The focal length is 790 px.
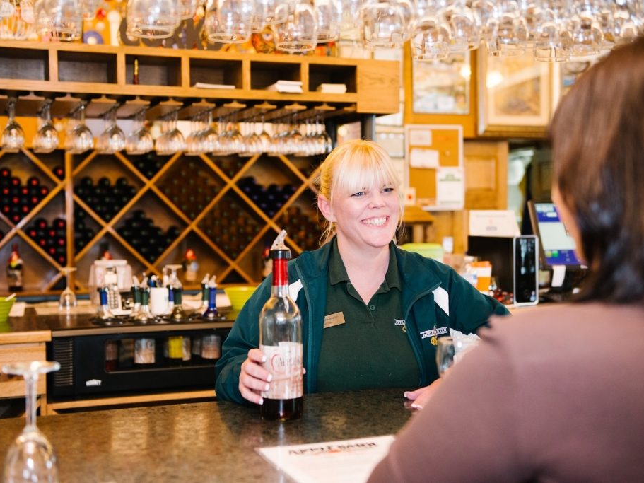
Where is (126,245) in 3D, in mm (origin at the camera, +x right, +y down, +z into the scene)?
(-1318, 24, 5354)

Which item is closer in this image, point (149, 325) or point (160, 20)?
point (160, 20)

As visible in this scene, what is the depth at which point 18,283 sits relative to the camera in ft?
17.2

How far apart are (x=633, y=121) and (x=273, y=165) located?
5045 millimetres

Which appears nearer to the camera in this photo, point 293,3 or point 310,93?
point 293,3

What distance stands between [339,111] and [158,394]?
1.97 metres

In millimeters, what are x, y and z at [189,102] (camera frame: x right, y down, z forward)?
(-737, -773, 4421)

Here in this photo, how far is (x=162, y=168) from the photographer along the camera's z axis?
5.37 m

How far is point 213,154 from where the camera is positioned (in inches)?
193

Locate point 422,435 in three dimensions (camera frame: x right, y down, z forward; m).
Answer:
(0.11, 0.22, 0.90)

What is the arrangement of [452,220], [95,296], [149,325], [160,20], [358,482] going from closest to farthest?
[358,482] → [160,20] → [149,325] → [95,296] → [452,220]

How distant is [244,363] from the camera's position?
178 centimetres

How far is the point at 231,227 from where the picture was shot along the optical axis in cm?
568

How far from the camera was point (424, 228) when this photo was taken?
6657 millimetres

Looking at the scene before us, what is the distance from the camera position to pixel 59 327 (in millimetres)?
3846

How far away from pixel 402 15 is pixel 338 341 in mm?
1282

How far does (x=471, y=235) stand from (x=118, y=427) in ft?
13.4

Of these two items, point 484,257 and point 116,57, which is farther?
point 484,257

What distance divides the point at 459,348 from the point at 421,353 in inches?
28.2

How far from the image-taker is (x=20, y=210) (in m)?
5.24

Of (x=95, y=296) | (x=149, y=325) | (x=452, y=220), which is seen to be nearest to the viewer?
(x=149, y=325)

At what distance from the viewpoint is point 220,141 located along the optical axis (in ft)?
14.5

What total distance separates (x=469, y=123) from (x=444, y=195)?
2.28 ft
